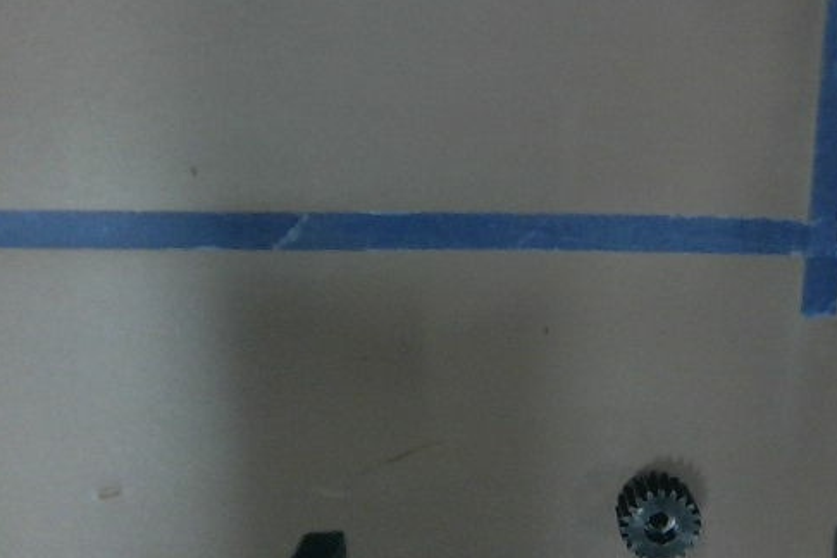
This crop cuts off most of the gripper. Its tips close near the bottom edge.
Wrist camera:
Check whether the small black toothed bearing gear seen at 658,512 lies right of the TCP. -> yes
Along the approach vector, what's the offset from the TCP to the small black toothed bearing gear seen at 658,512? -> 53 millimetres
